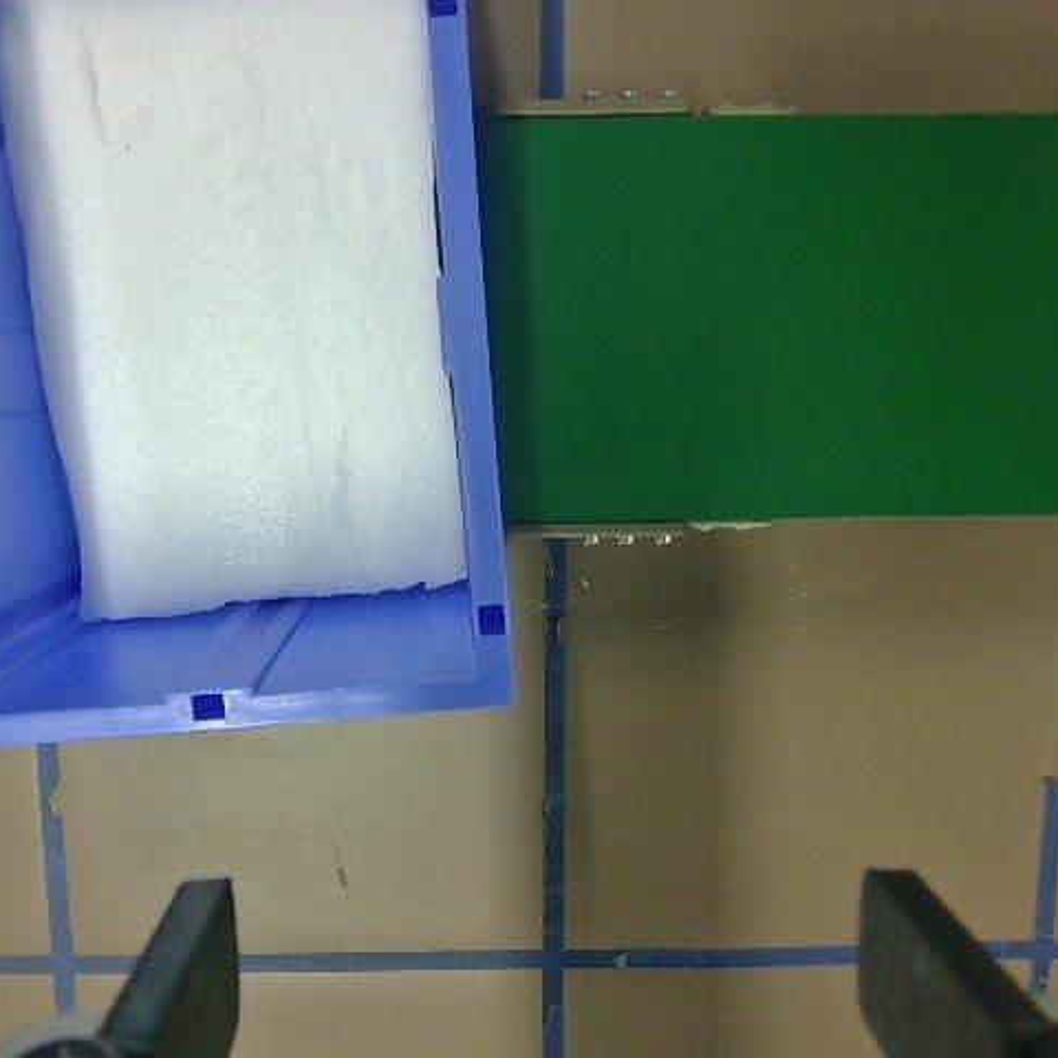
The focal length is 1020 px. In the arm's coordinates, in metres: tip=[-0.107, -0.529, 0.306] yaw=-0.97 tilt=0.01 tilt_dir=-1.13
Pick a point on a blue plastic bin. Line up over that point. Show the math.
Blue plastic bin: pixel (1, 666)
Going straight down, the gripper lands at: (498, 650)
Offset right in the image ≈ -0.179 m
Offset up in the image ≈ -0.012 m
Image right, in the arm's axes = (cos(yaw), sin(yaw)) = (cos(-0.97), sin(-0.97)) = (0.565, -0.825)
Image up, in the arm's axes = (-sin(yaw), cos(yaw)) = (0.825, 0.565)
Move = offset right × image right + offset up × image up = -0.179 × (0.565, -0.825) + (-0.012) × (0.825, 0.565) = (-0.111, 0.141) m
New position = tip + move = (-0.107, -0.529) + (-0.111, 0.141) = (-0.218, -0.388) m
Distance to move = √((-0.111)² + 0.141²) = 0.179 m
Lined up before the move (within 0.02 m)? 0.179 ≥ 0.02, so no
